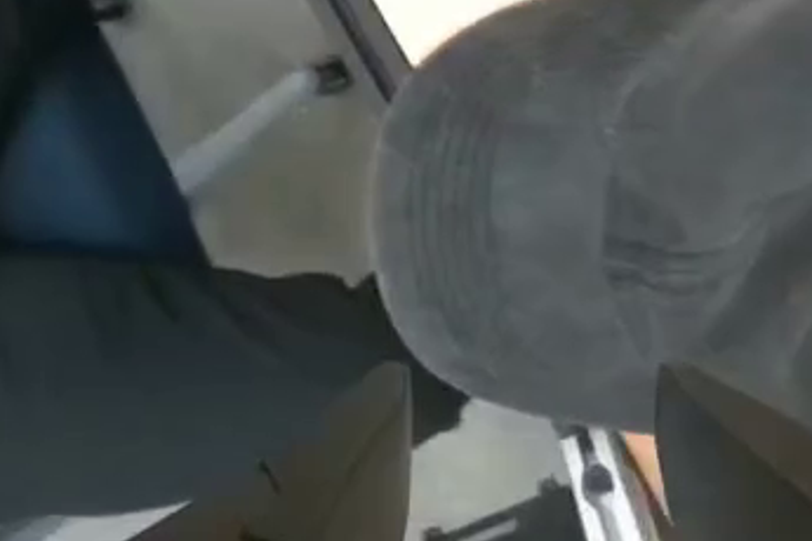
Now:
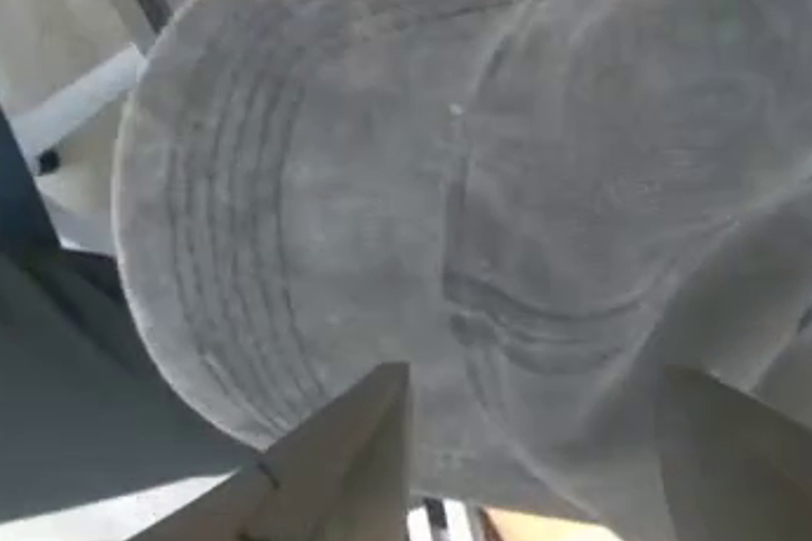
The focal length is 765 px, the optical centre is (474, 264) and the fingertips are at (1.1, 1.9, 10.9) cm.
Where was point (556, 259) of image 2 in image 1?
[682, 218]
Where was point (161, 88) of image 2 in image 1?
[401, 128]
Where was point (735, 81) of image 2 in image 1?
[797, 98]
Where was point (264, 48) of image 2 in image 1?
[473, 97]
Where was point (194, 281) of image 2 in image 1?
[425, 258]
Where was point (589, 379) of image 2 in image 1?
[707, 305]
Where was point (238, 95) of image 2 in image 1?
[457, 129]
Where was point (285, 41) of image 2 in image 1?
[487, 91]
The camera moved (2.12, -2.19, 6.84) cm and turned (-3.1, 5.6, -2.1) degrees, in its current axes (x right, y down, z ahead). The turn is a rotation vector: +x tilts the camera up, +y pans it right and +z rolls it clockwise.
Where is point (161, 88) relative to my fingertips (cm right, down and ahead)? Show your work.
In image 1: (401, 128)
Lens distortion: small
Without the rotation = (401, 128) rotated by (3.1, -5.6, 2.1) degrees = (329, 79)
Parallax in x = 329 - 161 = 168 px
Pixels from centre = 329 - 474 = -145 px
Depth = (focal length × move right - pixels from centre × move ahead) / parallax = (765 × 2.12 - (-145) × 6.84) / 168 = (1621.8 - (-991.8)) / 168 = 2613.6 / 168 = 15.6 cm
Right of the camera = (x - centre x) × depth / focal length = (161 - 474) × 15.6 / 765 = -6.4 cm
Down from the camera = (y - centre y) × depth / focal length = (88 - 264) × 15.6 / 765 = -3.6 cm
Offset = (right, down, depth) - fingertips = (-6.4, -3.6, 15.6) - (1.1, 1.9, 10.9) = (-7.5, -5.5, 4.7) cm
Would the fingertips close on that exact spot? no
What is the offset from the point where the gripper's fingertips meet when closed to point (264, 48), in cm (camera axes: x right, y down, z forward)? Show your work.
In image 1: (473, 97)
Lens distortion: small
Without the rotation = (473, 97) rotated by (3.1, -5.6, 2.1) degrees = (404, 51)
Parallax in x = 404 - 264 = 140 px
Pixels from centre = 404 - 474 = -70 px
Depth = (focal length × move right - pixels from centre × move ahead) / parallax = (765 × 2.12 - (-70) × 6.84) / 140 = (1621.8 - (-478.8)) / 140 = 2100.6 / 140 = 15.0 cm
Right of the camera = (x - centre x) × depth / focal length = (264 - 474) × 15.0 / 765 = -4.1 cm
Down from the camera = (y - centre y) × depth / focal length = (48 - 264) × 15.0 / 765 = -4.2 cm
Offset = (right, down, depth) - fingertips = (-4.1, -4.2, 15.0) - (1.1, 1.9, 10.9) = (-5.2, -6.1, 4.1) cm
Would the fingertips close on that exact spot? no
